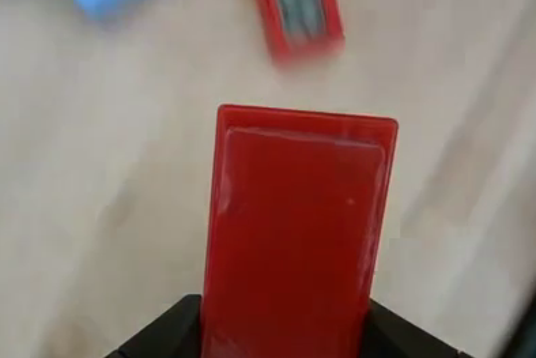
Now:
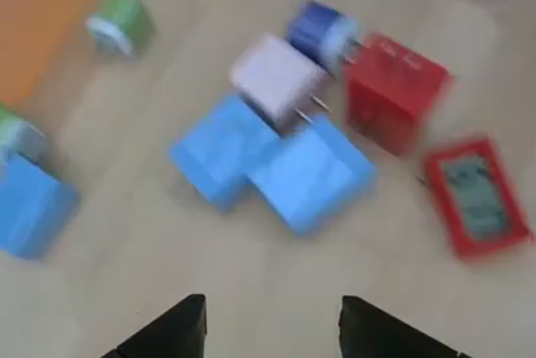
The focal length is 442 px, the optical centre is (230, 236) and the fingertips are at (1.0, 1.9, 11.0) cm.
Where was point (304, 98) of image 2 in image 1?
out of view
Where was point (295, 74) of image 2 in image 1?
out of view
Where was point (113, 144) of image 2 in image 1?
out of view
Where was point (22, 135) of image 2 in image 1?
out of view
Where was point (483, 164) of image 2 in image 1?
out of view
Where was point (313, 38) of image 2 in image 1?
out of view
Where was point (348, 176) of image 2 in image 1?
out of view
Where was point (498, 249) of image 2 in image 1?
[312, 52]
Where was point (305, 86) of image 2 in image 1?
out of view
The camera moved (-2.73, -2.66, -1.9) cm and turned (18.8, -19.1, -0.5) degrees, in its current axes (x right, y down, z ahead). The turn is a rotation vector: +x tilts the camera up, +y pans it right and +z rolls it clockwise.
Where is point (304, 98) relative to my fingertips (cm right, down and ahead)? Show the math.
Match in image 1: out of view, so can't triangulate
Depth by eye: about 26.3 cm
Right of the camera = (x - centre x) * depth / focal length = (304 - 230) * 26.3 / 442 = 4.4 cm
Down from the camera = (y - centre y) * depth / focal length = (98 - 236) * 26.3 / 442 = -8.2 cm
Offset = (right, down, depth) - fingertips = (4.4, -8.2, 26.3) - (1.0, 1.9, 11.0) = (3.4, -10.1, 15.3) cm
Between the fingers? no
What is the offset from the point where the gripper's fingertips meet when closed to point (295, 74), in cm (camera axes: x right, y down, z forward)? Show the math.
Match in image 1: out of view, so can't triangulate
Depth by eye: about 25.8 cm
Right of the camera = (x - centre x) * depth / focal length = (295 - 230) * 25.8 / 442 = 3.8 cm
Down from the camera = (y - centre y) * depth / focal length = (74 - 236) * 25.8 / 442 = -9.5 cm
Offset = (right, down, depth) - fingertips = (3.8, -9.5, 25.8) - (1.0, 1.9, 11.0) = (2.8, -11.4, 14.8) cm
Between the fingers? no
